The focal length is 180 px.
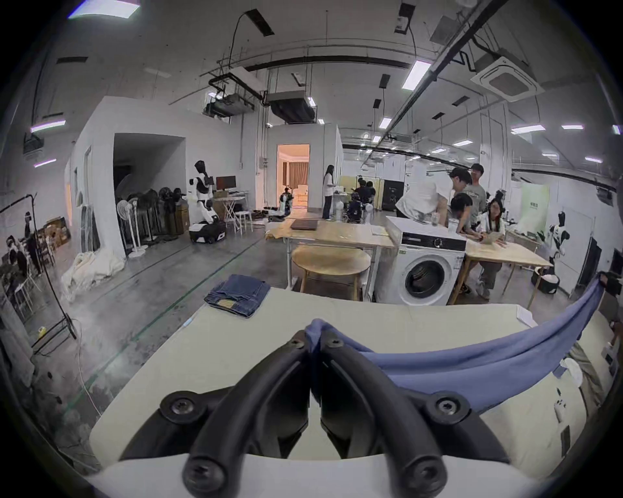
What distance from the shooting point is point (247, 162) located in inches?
203.83

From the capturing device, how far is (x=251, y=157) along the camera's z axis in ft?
16.762

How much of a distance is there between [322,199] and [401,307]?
542.5 centimetres

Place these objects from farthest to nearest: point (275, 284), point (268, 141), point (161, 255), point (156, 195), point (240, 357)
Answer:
point (268, 141) > point (156, 195) > point (161, 255) > point (275, 284) > point (240, 357)

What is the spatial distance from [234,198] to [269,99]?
2.872 metres

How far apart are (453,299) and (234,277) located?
1780mm

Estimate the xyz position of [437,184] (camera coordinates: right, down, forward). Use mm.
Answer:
(1290, -668, 1540)

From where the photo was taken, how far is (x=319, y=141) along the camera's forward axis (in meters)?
5.305

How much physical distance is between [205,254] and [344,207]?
7.541 feet

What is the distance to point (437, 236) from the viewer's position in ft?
3.696

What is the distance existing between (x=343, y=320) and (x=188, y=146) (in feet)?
16.189

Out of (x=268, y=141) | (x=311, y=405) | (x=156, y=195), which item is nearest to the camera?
(x=311, y=405)

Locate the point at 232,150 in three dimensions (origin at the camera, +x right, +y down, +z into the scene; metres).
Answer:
(-2.483, -3.105, 4.899)

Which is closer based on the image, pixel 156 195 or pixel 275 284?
pixel 275 284

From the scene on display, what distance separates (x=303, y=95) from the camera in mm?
3613

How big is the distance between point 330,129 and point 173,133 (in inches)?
178.51

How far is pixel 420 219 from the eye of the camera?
1604 millimetres

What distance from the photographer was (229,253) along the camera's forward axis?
2785 millimetres

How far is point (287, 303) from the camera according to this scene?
2.782 ft

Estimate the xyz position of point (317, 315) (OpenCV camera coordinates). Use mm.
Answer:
(24, 292, 783)

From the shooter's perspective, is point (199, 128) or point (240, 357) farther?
point (199, 128)

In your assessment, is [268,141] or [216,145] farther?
[268,141]

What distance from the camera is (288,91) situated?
11.841 feet
